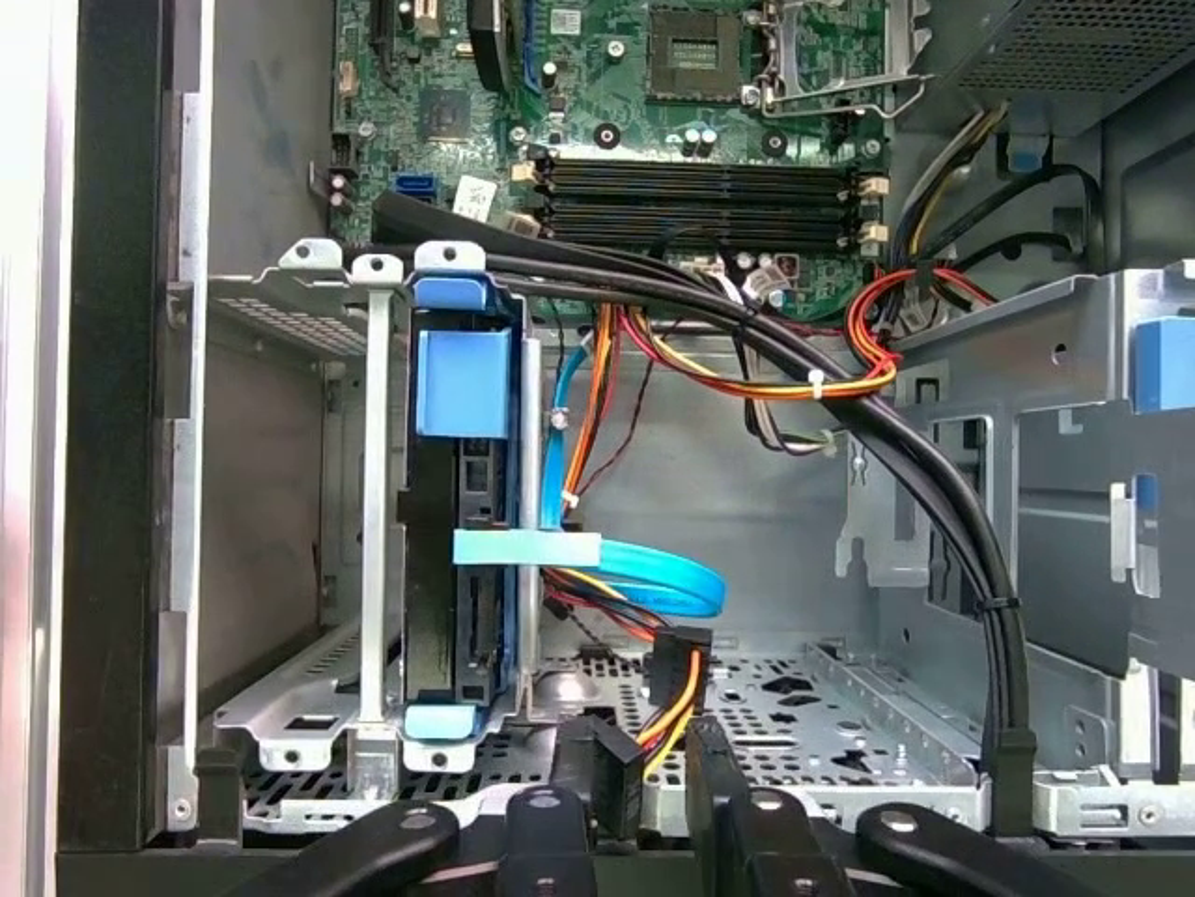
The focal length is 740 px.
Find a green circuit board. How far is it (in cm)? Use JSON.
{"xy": [607, 83], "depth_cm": 32.5}
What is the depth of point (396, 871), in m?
0.089
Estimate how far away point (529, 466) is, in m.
0.192
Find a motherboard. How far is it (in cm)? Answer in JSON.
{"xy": [600, 122], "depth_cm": 32.5}
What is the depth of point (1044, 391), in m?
0.216
